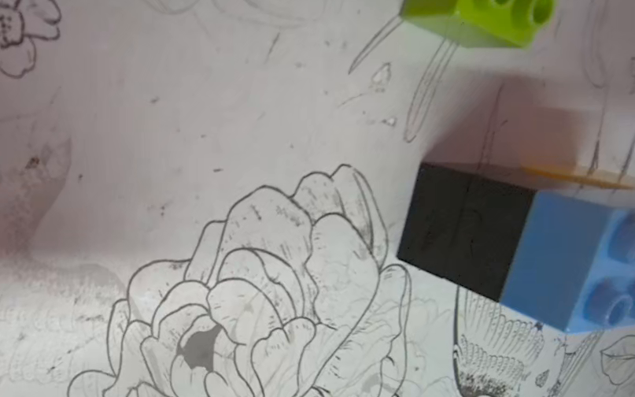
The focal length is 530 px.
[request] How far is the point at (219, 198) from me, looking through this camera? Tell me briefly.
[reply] Roughly 6.2 inches from the viewpoint.
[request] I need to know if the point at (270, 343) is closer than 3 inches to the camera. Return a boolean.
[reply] False
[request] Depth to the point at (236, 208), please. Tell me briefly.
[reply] Maybe 6.4 inches.
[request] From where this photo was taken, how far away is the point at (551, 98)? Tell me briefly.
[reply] Depth: 9.2 inches.
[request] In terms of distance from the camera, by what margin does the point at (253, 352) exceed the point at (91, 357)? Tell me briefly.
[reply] 1.5 inches, approximately.
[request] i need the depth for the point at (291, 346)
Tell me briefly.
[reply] 7.4 inches.
